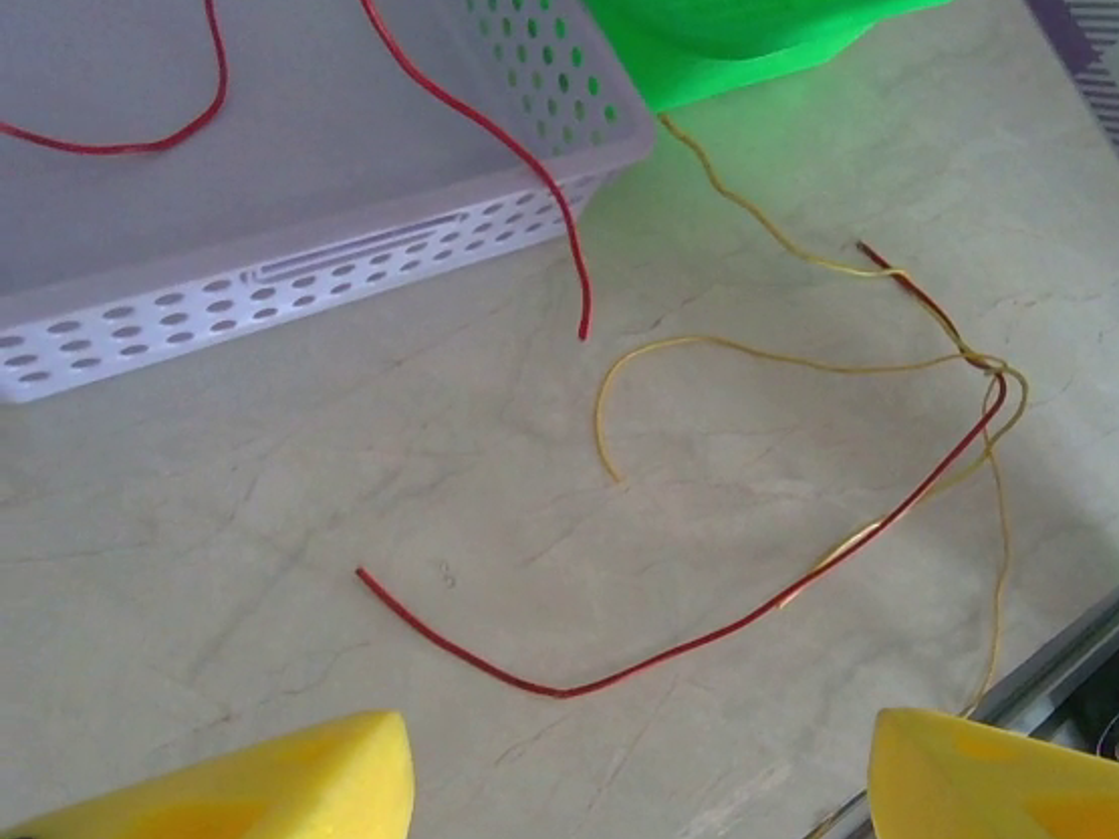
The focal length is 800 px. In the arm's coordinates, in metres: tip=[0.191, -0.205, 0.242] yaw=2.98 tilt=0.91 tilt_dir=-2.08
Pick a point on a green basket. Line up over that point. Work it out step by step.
Green basket: pixel (696, 31)
Where the gripper would land: (389, 763)
Offset right in the picture ≈ 0.078 m
Offset up in the picture ≈ 0.275 m
Picture right, in the arm's axes = (cos(yaw), sin(yaw)) = (cos(2.98), sin(2.98)) = (-0.987, 0.161)
Picture up, in the arm's axes = (-sin(yaw), cos(yaw)) = (-0.161, -0.987)
Move = offset right × picture right + offset up × picture up = 0.078 × (-0.987, 0.161) + 0.275 × (-0.161, -0.987) = (-0.121, -0.259) m
New position = tip + move = (0.191, -0.205) + (-0.121, -0.259) = (0.070, -0.464) m
Length of the move = √((-0.121)² + (-0.259)²) = 0.286 m
Lined up before the move (within 0.02 m)? 0.286 ≥ 0.02, so no
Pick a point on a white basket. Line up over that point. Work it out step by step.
White basket: pixel (333, 188)
Where the gripper would land: (389, 763)
Offset right in the picture ≈ -0.049 m
Offset up in the picture ≈ 0.230 m
Picture right, in the arm's axes = (cos(yaw), sin(yaw)) = (cos(2.98), sin(2.98)) = (-0.987, 0.161)
Picture up, in the arm's axes = (-sin(yaw), cos(yaw)) = (-0.161, -0.987)
Move = offset right × picture right + offset up × picture up = -0.049 × (-0.987, 0.161) + 0.230 × (-0.161, -0.987) = (0.011, -0.235) m
New position = tip + move = (0.191, -0.205) + (0.011, -0.235) = (0.202, -0.440) m
Length of the move = √(0.011² + (-0.235)²) = 0.235 m
Lined up before the move (within 0.02 m)? 0.235 ≥ 0.02, so no
